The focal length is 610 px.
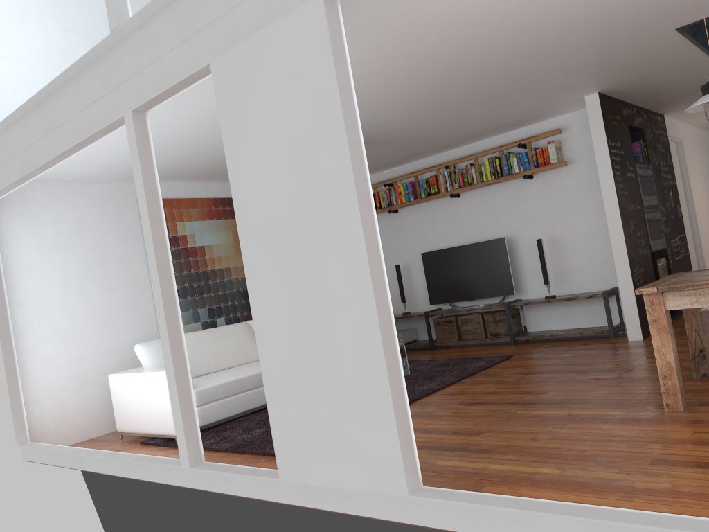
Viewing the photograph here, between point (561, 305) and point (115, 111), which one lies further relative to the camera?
point (561, 305)

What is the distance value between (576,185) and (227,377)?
4333 millimetres

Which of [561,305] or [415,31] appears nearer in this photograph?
[415,31]

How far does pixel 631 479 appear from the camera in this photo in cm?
270

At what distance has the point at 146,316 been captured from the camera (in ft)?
21.3

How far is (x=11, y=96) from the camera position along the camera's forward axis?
5772 millimetres

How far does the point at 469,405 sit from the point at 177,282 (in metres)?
3.69

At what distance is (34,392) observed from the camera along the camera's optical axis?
5.55m

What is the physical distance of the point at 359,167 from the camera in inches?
101

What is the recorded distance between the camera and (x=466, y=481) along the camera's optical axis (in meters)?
3.03

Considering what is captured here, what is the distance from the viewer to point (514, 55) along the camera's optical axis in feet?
14.9

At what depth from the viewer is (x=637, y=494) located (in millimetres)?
2530

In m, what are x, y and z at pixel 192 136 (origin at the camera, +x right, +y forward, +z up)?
(-1.38, 5.24, 1.10)

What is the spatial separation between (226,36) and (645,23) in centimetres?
301

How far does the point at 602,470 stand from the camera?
2.86 meters

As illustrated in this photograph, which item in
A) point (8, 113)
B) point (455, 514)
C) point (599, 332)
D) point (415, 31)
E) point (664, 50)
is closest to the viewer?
point (455, 514)

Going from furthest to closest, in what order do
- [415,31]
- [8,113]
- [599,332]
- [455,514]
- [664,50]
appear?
[599,332], [8,113], [664,50], [415,31], [455,514]

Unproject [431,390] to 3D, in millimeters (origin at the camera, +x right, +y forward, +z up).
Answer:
(664, 5278, -1068)

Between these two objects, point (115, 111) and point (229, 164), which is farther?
point (115, 111)

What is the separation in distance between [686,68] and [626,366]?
2.95 metres

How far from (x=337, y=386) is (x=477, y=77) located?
3206 millimetres

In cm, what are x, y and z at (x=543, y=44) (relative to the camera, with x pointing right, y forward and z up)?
(136, 442, 159)

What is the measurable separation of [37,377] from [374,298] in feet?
14.3
